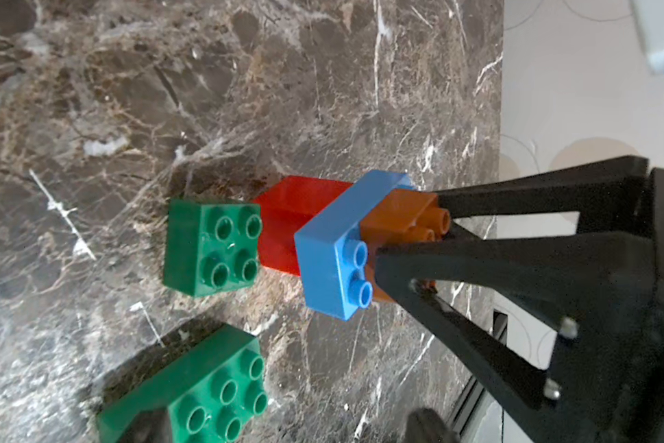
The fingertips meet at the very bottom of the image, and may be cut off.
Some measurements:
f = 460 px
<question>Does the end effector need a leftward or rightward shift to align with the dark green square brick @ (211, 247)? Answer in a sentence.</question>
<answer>In the photo, the dark green square brick @ (211, 247) is found to the left of the gripper.</answer>
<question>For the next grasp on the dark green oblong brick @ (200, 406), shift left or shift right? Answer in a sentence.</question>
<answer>To line up with the dark green oblong brick @ (200, 406), the gripper must shift left.</answer>
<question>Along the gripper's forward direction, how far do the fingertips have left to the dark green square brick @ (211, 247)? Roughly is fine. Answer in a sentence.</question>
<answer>Measured along the approach axis, the fingertips are short of the dark green square brick @ (211, 247) by 8 cm.</answer>
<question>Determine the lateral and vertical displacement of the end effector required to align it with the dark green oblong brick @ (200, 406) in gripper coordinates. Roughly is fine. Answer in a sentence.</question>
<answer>The in-plane displacement from the gripper axis to the dark green oblong brick @ (200, 406) amounts to 3 cm left and 6 cm down.</answer>
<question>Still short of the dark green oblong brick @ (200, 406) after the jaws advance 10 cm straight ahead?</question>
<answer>No.</answer>
